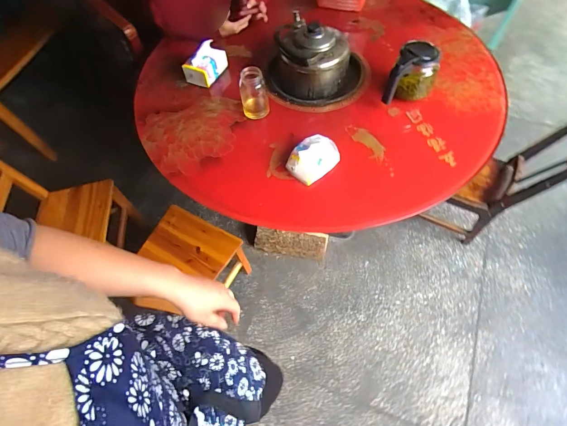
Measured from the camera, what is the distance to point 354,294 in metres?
1.413

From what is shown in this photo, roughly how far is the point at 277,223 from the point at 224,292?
339 millimetres

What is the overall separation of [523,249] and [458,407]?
761 millimetres

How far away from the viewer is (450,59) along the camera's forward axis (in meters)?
1.157

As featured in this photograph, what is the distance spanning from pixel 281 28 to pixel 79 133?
1.248 m

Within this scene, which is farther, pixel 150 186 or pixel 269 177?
pixel 150 186

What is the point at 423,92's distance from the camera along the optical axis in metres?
1.024

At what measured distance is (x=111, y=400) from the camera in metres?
0.216

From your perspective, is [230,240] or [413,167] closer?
[413,167]

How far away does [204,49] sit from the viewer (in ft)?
3.361

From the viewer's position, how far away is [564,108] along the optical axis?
1.973 metres

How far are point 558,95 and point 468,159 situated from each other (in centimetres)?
171.8

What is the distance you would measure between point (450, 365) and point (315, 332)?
0.512 meters

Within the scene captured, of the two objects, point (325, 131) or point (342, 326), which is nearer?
point (325, 131)

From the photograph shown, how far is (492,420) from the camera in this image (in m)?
1.177

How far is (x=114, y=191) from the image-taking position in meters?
1.350

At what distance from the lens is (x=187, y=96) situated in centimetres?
105.6

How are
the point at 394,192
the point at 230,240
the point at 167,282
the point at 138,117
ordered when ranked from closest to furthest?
the point at 167,282 → the point at 394,192 → the point at 138,117 → the point at 230,240

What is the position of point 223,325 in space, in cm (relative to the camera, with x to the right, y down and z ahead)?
(-9.7, 18.2, 55.3)

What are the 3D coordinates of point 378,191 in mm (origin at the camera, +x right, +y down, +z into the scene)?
(246, -55, 881)

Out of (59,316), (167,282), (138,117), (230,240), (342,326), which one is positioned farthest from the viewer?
(342,326)

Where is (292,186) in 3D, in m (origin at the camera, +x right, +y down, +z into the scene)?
(0.023, -0.068, 0.891)

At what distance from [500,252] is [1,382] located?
5.633ft
